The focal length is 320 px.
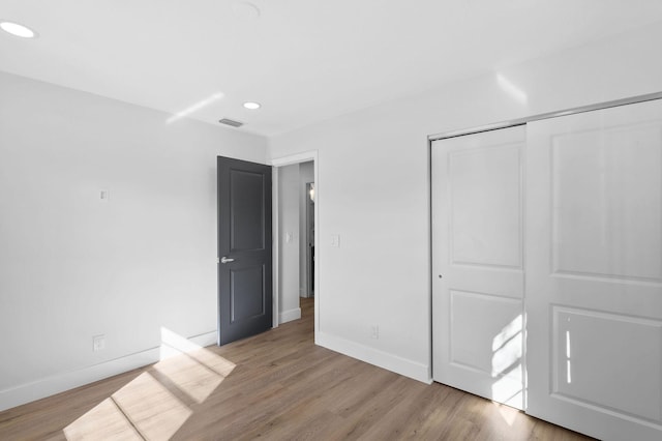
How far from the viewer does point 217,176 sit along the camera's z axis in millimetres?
3539

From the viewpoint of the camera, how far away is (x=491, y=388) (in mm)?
2424

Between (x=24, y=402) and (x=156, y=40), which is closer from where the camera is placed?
(x=156, y=40)

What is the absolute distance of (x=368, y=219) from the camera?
3162 millimetres

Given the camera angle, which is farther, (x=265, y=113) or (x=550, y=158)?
(x=265, y=113)

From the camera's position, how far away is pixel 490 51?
6.98 feet

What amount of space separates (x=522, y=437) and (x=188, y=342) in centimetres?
310

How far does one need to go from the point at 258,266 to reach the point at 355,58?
8.68ft

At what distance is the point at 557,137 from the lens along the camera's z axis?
7.02 feet

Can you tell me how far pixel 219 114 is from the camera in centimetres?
339

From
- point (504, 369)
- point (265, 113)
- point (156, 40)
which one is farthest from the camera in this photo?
point (265, 113)

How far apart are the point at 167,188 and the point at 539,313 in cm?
346

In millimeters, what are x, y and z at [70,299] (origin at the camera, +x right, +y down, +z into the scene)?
(-2181, 663, 2684)

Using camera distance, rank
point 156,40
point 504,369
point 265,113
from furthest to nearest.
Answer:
point 265,113 > point 504,369 > point 156,40

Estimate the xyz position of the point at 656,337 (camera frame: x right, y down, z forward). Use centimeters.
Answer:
(187, 67, 183)

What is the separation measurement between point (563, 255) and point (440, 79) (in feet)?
5.13

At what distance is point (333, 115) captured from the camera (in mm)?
3412

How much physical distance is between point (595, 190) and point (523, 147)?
0.52 m

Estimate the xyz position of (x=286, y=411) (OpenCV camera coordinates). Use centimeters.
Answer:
(-33, 139, 234)

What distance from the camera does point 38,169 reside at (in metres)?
2.55

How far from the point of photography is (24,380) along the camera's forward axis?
246cm

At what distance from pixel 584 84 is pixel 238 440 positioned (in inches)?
123

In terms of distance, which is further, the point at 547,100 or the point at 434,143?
the point at 434,143
